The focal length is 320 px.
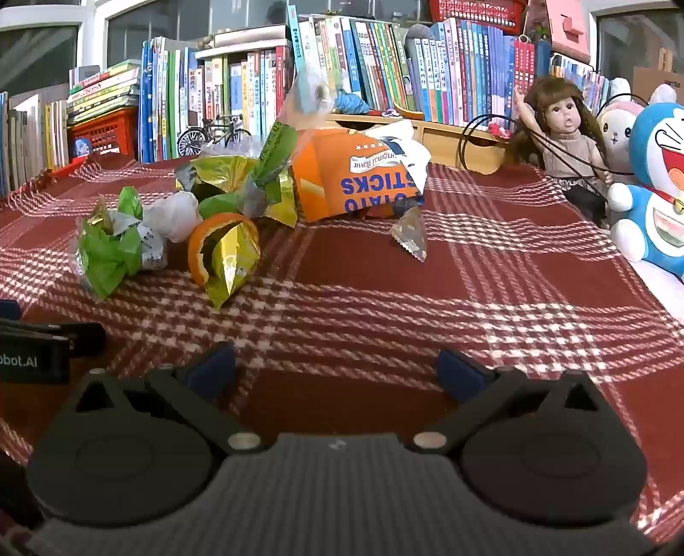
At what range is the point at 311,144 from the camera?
9.91 inches

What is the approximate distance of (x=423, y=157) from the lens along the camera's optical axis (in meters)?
0.295

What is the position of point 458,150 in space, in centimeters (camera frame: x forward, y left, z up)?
(54.6, -22.9, 23.5)

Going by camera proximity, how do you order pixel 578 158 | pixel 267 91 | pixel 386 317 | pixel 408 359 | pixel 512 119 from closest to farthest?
pixel 408 359 < pixel 386 317 < pixel 578 158 < pixel 512 119 < pixel 267 91

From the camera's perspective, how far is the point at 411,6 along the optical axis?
61.7 cm

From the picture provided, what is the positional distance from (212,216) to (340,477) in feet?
0.649

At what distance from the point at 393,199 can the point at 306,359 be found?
0.557 feet

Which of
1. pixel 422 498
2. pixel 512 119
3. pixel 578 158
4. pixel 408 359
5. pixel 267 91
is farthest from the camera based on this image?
pixel 267 91

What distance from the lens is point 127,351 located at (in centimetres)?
14.5

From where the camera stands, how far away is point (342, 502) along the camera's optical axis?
4.2 cm

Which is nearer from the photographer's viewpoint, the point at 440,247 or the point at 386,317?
the point at 386,317

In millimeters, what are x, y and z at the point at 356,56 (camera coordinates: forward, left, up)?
(538, -37, 440)

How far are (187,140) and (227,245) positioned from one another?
0.540 meters

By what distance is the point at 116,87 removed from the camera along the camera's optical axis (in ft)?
1.640

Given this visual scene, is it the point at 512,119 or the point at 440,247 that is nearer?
the point at 440,247

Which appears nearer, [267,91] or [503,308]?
[503,308]

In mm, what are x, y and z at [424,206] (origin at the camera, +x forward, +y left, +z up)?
(344, -97, 75)

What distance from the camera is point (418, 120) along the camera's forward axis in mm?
537

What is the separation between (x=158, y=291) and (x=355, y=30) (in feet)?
2.023

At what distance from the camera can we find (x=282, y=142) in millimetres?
187

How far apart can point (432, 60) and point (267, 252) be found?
506mm

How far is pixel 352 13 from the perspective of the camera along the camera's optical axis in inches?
25.60

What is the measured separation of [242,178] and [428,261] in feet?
0.564
